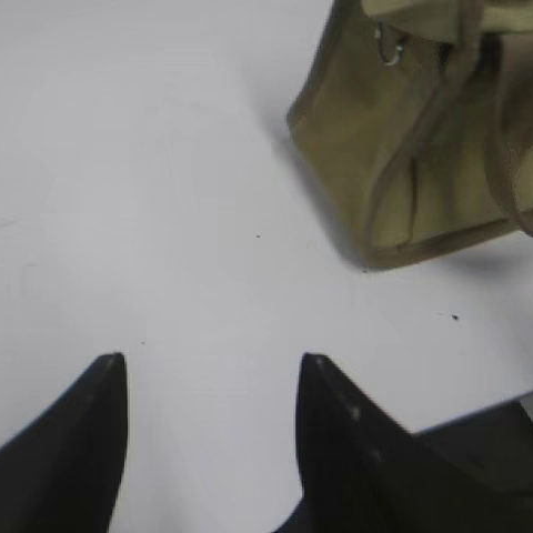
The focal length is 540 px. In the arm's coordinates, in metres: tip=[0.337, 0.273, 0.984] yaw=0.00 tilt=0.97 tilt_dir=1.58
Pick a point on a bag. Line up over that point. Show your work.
Bag: at (422, 146)
Spot straight below the gripper: below the image
Gap right in the image ≈ 0.128 m
Gap up in the image ≈ 0.199 m
Image right, in the arm's axes = (cos(yaw), sin(yaw)) = (cos(0.00), sin(0.00)) = (1.000, 0.000)
Image up, in the arm's axes = (-sin(yaw), cos(yaw)) = (0.000, 1.000)
Move = gap right · image right + gap up · image up = 0.128 · (1.000, 0.000) + 0.199 · (0.000, 1.000) = (0.128, 0.199) m
New position = tip + move = (0.337, 0.273) + (0.128, 0.199) = (0.465, 0.472) m
Distance to move = √(0.128² + 0.199²) = 0.237 m
Lined up before moving (within 0.02 m)? 0.237 ≥ 0.02, so no
